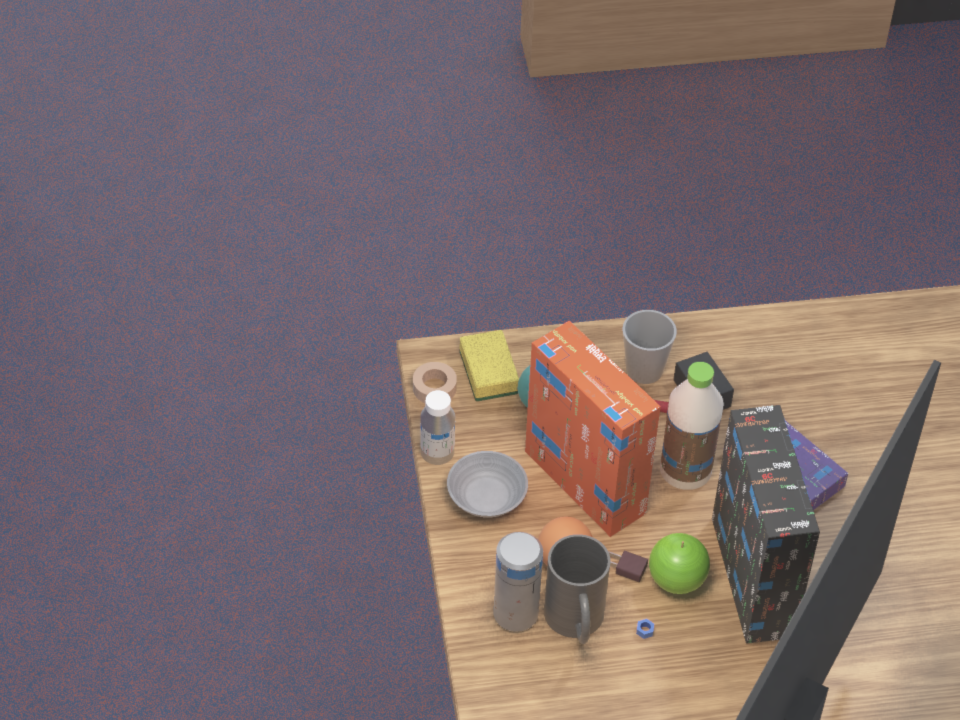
I need to know: is the sponge at (489, 365) over 5 m from the camera? no
Depth of the plug at (630, 565) from the viewer? Tell me briefly. I'd estimate 2.60 m.
Work out how far the spot at pixel (651, 454) is from the camera's viewpoint. Tell me briefly. Close to 2.57 m.
Out of the bottle at (437, 429) and the spot at pixel (561, 174), which is closer in? Tell me briefly. The bottle at (437, 429) is nearer.
